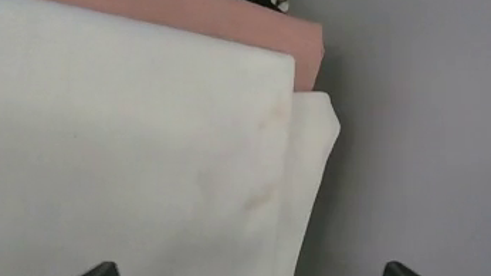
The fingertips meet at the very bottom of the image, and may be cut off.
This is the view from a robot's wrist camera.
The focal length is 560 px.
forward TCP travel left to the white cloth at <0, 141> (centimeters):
6
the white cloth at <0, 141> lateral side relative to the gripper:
left
